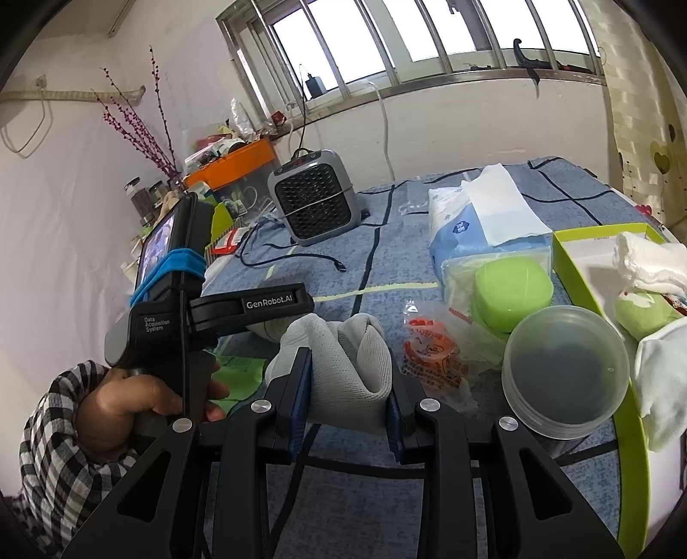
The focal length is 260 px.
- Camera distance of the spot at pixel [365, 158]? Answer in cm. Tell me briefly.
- In this image, the depth of the spot at pixel [365, 158] is roughly 65.8 centimeters.
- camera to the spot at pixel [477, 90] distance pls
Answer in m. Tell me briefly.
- The camera is separated from the spot at pixel [477, 90] by 0.416 meters.
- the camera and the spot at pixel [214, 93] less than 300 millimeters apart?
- No
